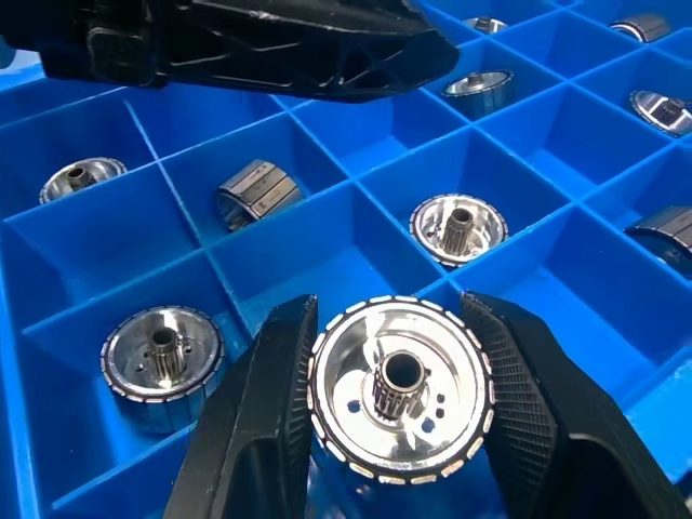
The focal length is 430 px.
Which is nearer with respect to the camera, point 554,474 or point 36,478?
point 554,474

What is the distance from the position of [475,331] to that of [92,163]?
17.3 cm

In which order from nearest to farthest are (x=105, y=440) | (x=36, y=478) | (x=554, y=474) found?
1. (x=554, y=474)
2. (x=36, y=478)
3. (x=105, y=440)

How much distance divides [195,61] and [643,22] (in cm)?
26.3

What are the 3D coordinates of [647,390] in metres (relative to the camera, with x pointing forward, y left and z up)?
(0.094, -0.069, -0.030)

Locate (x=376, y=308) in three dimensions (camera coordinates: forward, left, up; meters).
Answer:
(0.090, -0.008, -0.011)

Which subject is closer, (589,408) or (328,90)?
(589,408)

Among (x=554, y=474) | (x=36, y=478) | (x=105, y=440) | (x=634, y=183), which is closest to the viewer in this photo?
(x=554, y=474)

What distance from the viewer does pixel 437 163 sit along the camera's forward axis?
0.18 metres

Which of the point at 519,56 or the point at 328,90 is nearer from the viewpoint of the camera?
the point at 328,90

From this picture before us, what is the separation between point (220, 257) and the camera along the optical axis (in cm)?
14.4

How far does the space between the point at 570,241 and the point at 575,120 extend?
7.7 cm

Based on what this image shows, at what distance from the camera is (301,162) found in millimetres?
188

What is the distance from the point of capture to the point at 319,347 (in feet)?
0.28

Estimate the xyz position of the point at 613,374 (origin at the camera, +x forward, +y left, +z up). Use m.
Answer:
(0.142, -0.093, -0.040)

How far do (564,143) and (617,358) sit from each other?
10.8 centimetres

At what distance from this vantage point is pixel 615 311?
0.489 ft

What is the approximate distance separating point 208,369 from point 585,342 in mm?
129

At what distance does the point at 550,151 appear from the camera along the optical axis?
20.9 centimetres

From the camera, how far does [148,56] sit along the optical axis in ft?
0.25

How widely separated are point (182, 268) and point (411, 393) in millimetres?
91

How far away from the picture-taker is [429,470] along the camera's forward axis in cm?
7.3

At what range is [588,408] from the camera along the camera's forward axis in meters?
0.06
